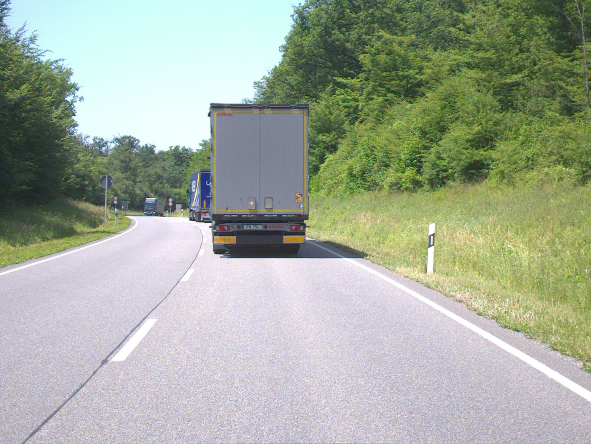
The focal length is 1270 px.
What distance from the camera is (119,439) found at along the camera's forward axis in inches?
315

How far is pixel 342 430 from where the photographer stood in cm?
841

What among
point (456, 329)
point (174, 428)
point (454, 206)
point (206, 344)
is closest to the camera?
point (174, 428)

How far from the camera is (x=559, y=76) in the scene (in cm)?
6341

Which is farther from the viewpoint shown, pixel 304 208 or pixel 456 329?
pixel 304 208

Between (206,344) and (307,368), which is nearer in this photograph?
(307,368)

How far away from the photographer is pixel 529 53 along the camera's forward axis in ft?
254

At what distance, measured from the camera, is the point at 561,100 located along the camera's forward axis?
63335mm

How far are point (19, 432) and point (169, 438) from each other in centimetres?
100

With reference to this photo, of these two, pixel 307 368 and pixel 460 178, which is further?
pixel 460 178

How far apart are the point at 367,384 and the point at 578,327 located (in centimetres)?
581

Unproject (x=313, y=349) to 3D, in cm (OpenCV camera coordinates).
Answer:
(18, 129, 1285)

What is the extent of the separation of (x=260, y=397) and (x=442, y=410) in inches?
56.6

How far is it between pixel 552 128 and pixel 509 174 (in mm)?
2650

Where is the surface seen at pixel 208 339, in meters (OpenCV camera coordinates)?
(-0.95, 1.27, 13.76)

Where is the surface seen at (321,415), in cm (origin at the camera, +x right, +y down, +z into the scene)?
(18, 135, 893)

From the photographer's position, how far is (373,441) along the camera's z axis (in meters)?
7.96

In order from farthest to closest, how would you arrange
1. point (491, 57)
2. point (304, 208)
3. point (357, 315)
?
point (491, 57), point (304, 208), point (357, 315)

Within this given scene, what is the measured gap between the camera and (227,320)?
1587 cm

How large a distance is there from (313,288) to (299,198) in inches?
412

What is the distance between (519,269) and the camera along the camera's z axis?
2439 cm

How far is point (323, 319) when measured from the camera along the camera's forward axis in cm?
1597

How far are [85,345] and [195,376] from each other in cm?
270
